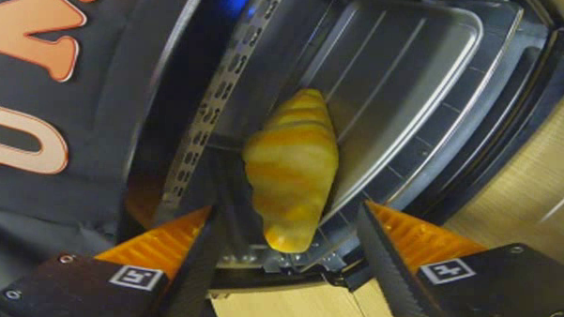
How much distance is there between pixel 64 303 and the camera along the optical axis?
4.6 cm

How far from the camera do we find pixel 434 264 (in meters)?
0.082

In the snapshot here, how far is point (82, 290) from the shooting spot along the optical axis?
0.056m

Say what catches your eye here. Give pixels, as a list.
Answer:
- metal tray [401, 65]
- perforated metal wall [241, 65]
- golden croissant [292, 167]

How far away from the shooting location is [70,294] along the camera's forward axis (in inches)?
2.01

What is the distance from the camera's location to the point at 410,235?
0.112 m

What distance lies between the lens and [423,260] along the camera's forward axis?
91 millimetres
